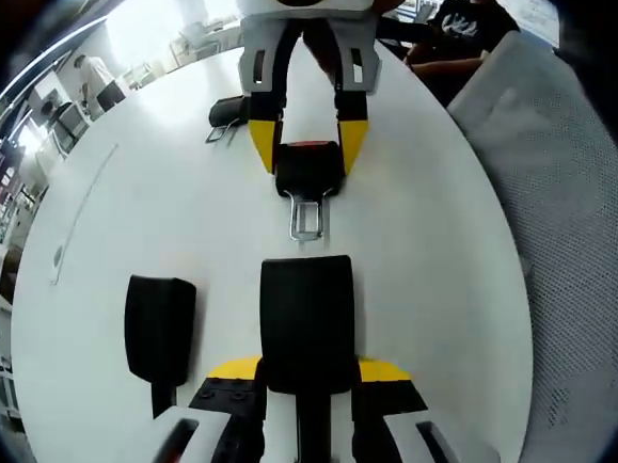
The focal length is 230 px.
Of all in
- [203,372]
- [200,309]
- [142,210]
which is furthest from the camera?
[142,210]

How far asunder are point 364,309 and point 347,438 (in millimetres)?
94

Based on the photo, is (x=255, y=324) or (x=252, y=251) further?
(x=252, y=251)

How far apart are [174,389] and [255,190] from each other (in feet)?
0.605

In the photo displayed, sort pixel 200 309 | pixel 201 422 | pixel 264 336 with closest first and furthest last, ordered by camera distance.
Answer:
pixel 201 422 → pixel 264 336 → pixel 200 309

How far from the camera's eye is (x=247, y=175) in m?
0.210

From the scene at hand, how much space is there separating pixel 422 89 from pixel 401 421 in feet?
1.355

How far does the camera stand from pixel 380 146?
0.708 ft

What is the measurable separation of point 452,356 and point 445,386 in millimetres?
23

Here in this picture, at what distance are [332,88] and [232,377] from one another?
0.352 metres

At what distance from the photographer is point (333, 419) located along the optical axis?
0.108 m

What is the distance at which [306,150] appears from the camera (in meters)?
0.176

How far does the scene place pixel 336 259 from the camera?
13.0 cm

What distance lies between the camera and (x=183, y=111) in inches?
12.26

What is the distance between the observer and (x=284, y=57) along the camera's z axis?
0.134 metres

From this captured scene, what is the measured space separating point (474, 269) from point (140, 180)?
381 millimetres

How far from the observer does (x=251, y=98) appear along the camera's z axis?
14.6cm

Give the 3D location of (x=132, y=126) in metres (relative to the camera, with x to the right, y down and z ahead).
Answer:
(-0.374, -0.237, 0.338)

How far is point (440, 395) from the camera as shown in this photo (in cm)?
10.7

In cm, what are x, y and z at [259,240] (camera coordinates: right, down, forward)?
(-3.8, 0.7, 17.5)

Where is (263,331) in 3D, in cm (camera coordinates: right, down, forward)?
(-2.4, 5.2, 10.9)

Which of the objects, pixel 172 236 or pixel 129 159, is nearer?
pixel 172 236

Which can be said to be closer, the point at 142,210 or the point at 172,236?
the point at 172,236
